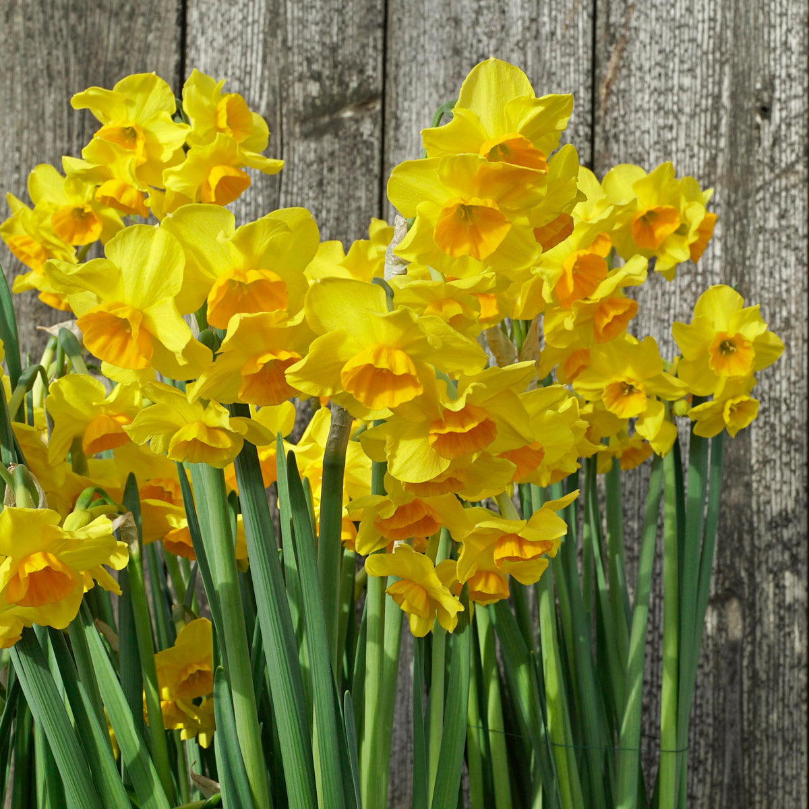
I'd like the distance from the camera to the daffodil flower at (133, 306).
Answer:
40.0 centimeters
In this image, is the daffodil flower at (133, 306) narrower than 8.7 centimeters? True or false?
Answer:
true
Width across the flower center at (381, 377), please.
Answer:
2.6 centimeters
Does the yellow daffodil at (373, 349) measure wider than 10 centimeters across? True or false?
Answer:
false
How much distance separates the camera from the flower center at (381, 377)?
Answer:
38.5 centimeters
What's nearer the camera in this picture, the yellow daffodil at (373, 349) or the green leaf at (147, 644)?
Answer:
the yellow daffodil
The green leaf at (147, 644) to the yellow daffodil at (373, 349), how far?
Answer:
19.3 centimeters
